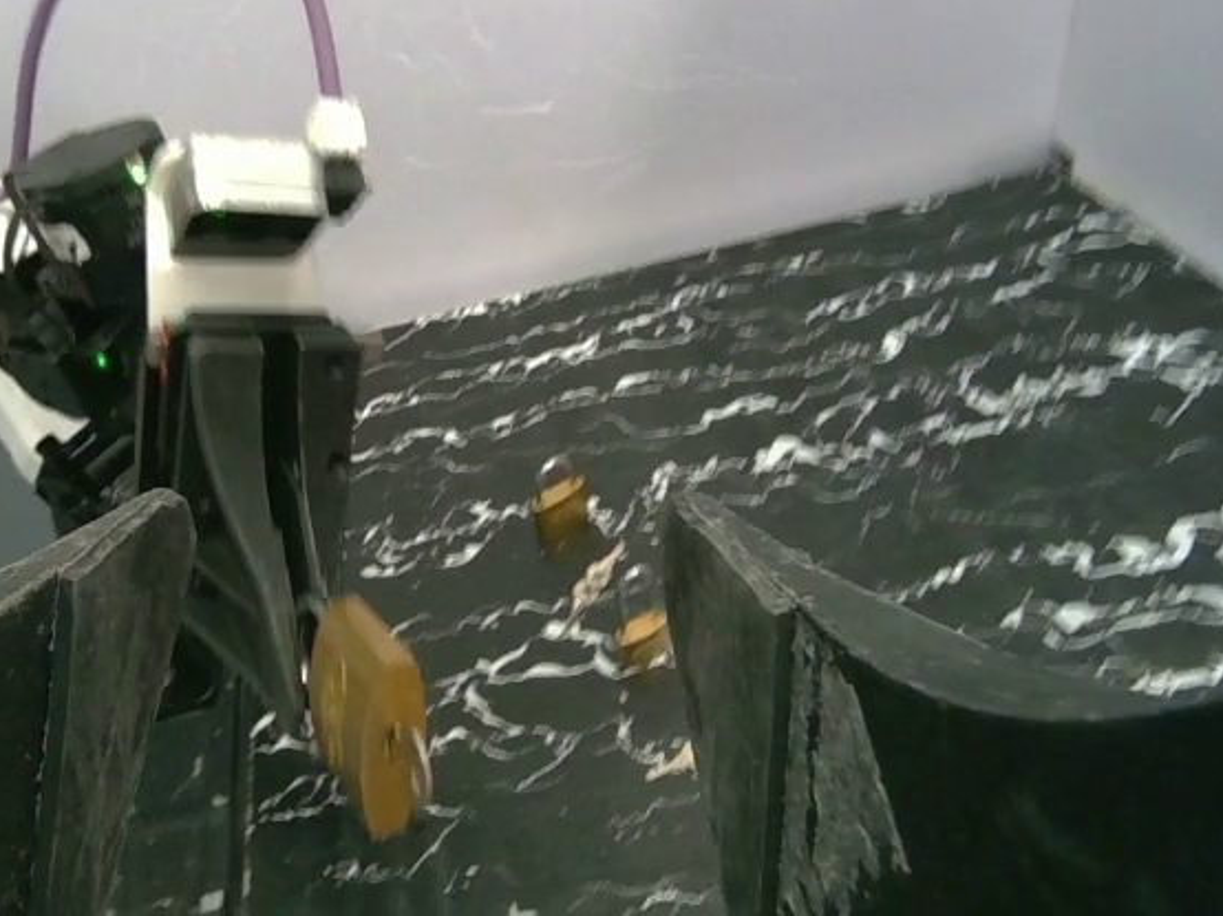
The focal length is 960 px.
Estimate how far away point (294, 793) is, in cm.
50.9
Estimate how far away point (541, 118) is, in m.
0.788
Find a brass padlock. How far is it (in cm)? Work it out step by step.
Pixel: (363, 672)
Edge pixels: (356, 597), (382, 836)
Size in the image = sqrt((382 - 356)**2 + (836 - 597)**2) = 240 px
Real size ~ 6.1 cm
Depth = focal length * real size / size in the image = 960 * 6.1 / 240 = 24.4 cm
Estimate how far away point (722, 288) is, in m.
0.779
